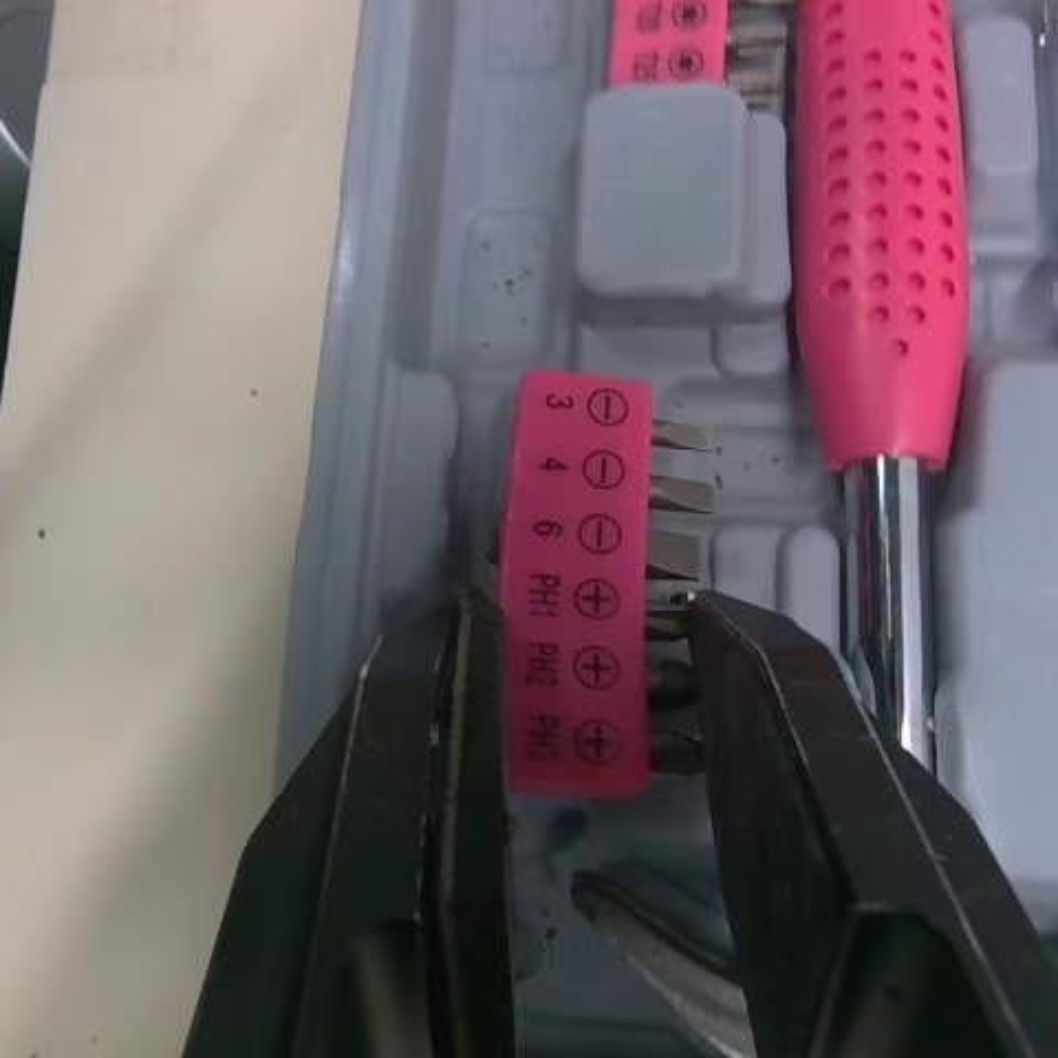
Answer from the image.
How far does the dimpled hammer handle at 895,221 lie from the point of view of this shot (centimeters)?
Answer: About 10.4cm.
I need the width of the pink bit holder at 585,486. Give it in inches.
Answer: About 0.6in.
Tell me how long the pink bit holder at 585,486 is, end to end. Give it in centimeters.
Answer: About 4.8cm.
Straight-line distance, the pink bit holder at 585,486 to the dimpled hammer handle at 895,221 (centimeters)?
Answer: About 5.0cm.
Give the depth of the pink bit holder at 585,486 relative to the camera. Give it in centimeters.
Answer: About 9.8cm.
